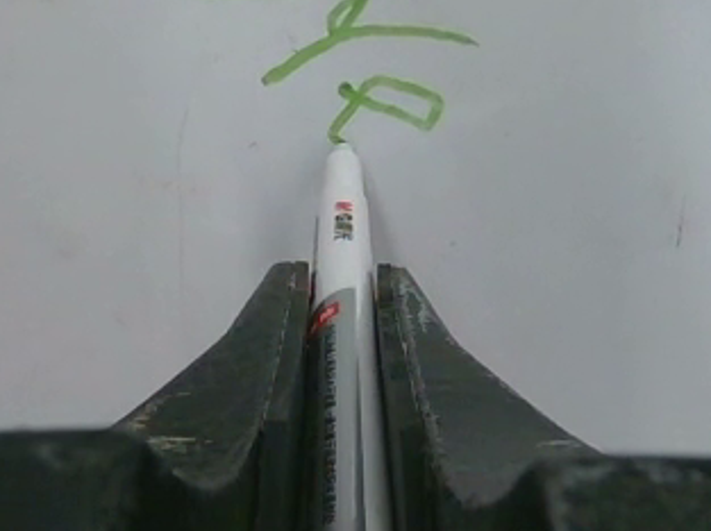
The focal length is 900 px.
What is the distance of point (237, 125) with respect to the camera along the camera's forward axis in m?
0.20

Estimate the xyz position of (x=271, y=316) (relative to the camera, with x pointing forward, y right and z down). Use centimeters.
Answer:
(11.7, -1.1, 0.6)

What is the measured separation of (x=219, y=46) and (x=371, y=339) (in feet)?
0.33

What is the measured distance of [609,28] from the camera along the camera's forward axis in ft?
0.56

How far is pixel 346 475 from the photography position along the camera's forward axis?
0.316ft

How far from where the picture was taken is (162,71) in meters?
0.20

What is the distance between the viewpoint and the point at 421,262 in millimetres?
202

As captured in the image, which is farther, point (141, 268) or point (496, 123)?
point (141, 268)

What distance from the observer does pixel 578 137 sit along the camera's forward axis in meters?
0.18

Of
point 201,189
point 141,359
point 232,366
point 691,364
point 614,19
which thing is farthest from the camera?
point 141,359

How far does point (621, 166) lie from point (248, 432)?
12.1cm

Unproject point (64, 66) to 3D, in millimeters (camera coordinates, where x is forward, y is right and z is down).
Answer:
(213, -71, -48)

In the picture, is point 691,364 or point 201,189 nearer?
point 691,364

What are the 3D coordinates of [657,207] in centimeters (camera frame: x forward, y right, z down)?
(18.1, 6.1, -1.2)

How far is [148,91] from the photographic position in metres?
0.21

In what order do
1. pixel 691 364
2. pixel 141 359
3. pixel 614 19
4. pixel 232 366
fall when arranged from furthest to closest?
pixel 141 359
pixel 691 364
pixel 614 19
pixel 232 366

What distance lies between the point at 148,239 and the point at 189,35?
53mm

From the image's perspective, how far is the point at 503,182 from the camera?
0.19 m

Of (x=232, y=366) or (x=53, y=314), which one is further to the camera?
(x=53, y=314)

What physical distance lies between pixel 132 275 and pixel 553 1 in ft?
0.41

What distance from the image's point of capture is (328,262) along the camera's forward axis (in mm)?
141

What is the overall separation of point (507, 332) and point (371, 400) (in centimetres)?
9.8

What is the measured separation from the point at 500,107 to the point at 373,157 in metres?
0.03
